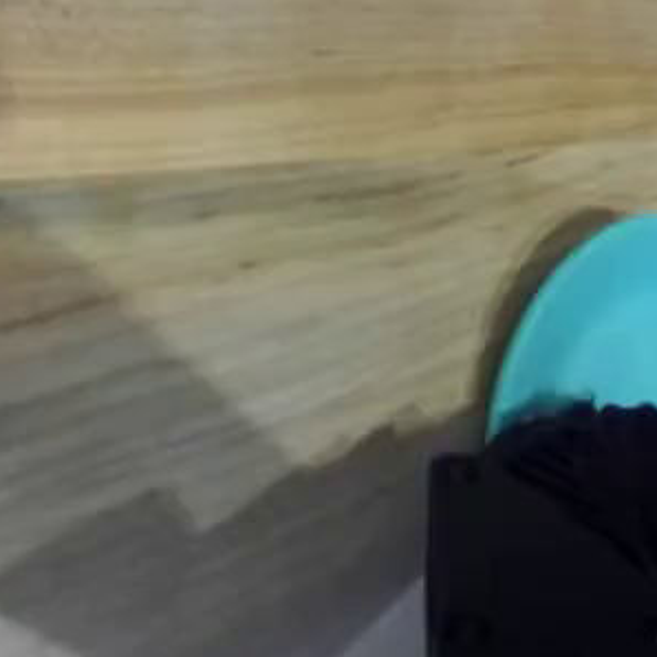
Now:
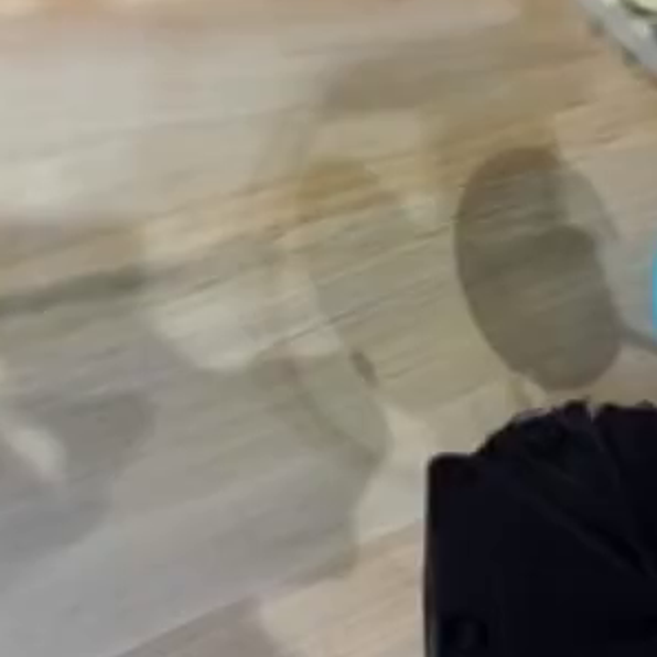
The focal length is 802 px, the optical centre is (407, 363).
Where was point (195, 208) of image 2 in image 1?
[452, 76]
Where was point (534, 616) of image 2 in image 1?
on the gripper
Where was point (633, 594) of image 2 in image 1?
on the gripper
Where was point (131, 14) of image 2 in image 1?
out of view
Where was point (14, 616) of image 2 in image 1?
out of view
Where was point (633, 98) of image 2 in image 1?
out of view
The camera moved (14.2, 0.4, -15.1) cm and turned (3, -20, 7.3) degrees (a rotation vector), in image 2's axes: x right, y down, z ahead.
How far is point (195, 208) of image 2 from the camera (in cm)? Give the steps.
Same point in image 1: (452, 76)
Lens distortion: small
Without the rotation = (452, 76) rotated by (-3, 20, -7.3) degrees = (708, 81)
Shift in x = 708 - 195 = 513 px
Pixels from centre = 708 - 407 = 301 px
Depth = (focal length · move right - pixels from centre · move ahead) / shift = (802 · 14.2 - 301 · (-15.1)) / 513 = (11388.4 - (-4545.1)) / 513 = 15933.5 / 513 = 31.1 cm
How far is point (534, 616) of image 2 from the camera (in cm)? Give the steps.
Same point in image 1: it moves with the camera, so can't triangulate
Depth ≈ 13.0 cm
